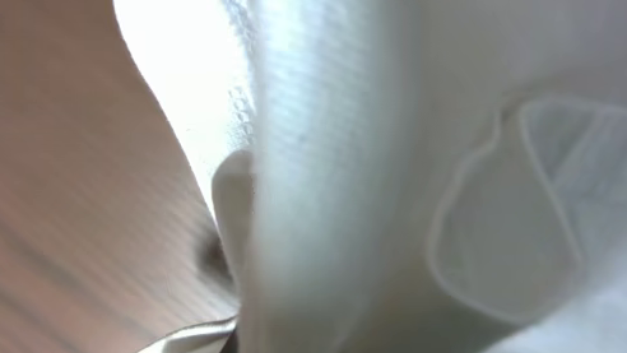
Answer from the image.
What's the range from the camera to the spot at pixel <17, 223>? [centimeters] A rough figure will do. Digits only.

19

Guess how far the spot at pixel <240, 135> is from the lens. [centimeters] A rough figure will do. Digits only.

15

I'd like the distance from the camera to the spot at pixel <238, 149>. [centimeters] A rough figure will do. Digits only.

16

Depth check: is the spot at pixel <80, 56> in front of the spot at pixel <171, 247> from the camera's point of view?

Yes

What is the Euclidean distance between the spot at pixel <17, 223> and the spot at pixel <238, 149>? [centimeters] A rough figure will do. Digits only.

13

